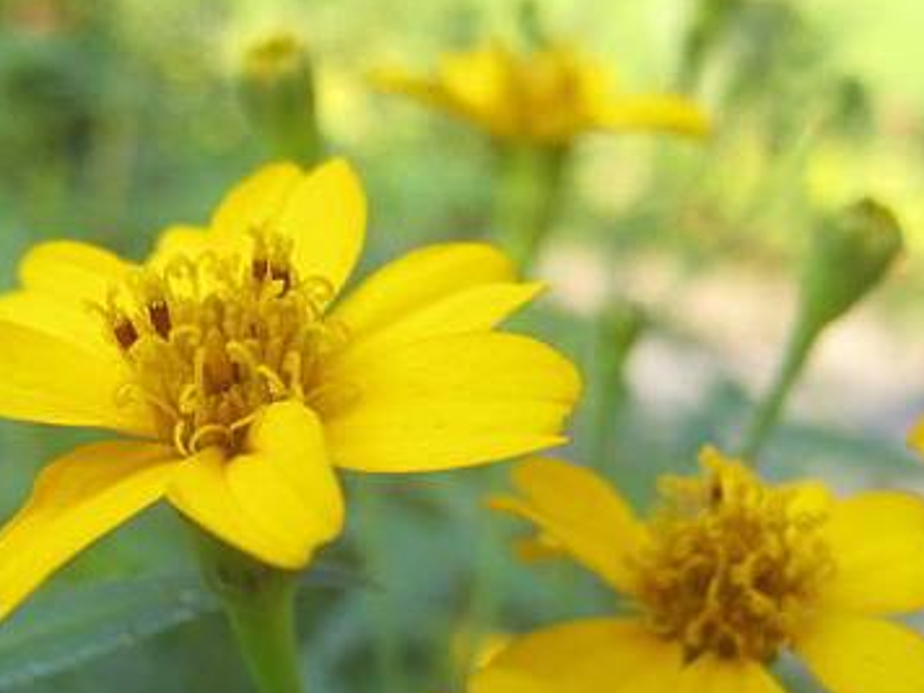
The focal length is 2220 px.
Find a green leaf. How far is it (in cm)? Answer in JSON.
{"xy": [16, 647], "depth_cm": 11.4}
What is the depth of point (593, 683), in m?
0.11
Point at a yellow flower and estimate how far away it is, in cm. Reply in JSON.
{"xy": [237, 375], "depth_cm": 11.4}
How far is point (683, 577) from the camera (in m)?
0.12
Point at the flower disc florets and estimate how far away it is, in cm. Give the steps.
Location: (221, 338)
Endpoints: (128, 385), (330, 291)
Size in the image = sqrt((330 - 128)**2 + (385 - 291)**2) = 223 px
Actual size ~ 1.1 cm
Depth = focal length * actual size / size in the image = 2220 * 1.1 / 223 = 11.0 cm
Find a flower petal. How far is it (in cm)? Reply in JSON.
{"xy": [9, 372], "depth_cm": 10.8}
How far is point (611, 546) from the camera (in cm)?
12.0
